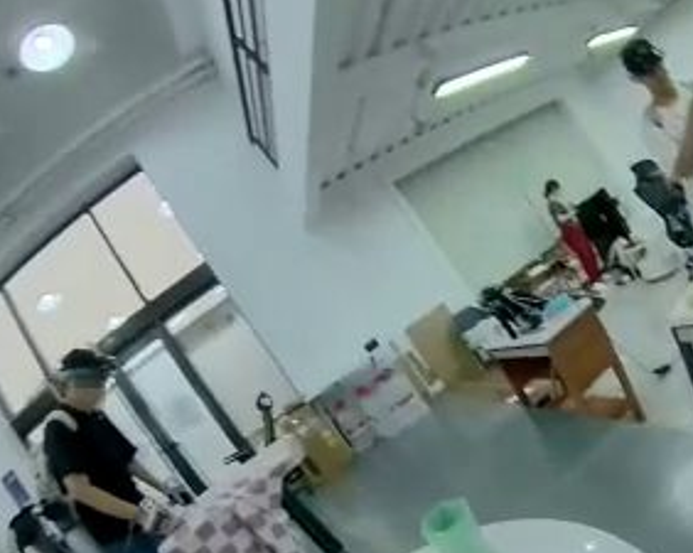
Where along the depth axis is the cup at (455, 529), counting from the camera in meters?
0.36 m
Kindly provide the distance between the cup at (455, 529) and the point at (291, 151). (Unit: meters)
3.31 m
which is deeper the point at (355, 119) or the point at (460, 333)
the point at (460, 333)
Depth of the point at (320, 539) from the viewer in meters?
1.42 m
